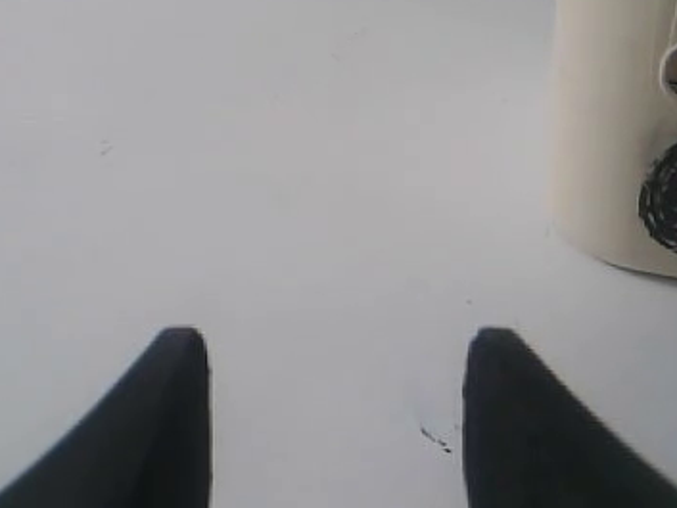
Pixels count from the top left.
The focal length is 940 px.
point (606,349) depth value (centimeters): 41.6
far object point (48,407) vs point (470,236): point (470,236)
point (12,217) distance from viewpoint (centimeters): 48.9
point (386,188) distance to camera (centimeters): 51.6
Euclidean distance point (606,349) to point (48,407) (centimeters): 23.2
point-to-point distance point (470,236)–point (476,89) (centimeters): 15.7
